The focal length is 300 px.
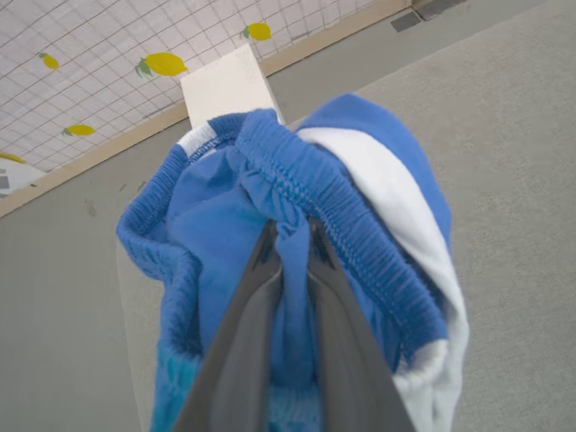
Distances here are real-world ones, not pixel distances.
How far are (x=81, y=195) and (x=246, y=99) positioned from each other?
72.7 cm

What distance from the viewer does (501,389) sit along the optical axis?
0.281m

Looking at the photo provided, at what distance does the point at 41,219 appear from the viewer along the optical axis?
3.429ft

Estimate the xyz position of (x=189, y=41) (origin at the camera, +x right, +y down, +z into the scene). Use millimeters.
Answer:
(-250, -445, 712)

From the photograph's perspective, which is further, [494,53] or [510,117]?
[494,53]

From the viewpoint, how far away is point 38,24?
21.84 inches

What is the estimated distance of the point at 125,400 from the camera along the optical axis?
0.794 m

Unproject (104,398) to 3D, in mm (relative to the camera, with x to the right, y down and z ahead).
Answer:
(-523, 523, 812)

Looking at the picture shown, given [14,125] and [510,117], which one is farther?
[14,125]

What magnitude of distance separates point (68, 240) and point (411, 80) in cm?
113.4

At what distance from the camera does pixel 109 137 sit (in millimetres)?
908

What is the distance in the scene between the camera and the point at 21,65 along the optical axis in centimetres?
61.4

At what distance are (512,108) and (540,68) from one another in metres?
0.068

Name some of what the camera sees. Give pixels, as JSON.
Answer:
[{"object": "elastic waistband", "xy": [317, 192]}]

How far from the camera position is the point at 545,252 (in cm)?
29.3

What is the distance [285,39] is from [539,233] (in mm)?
770

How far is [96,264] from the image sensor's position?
92.3 centimetres

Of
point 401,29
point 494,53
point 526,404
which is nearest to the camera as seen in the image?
point 526,404
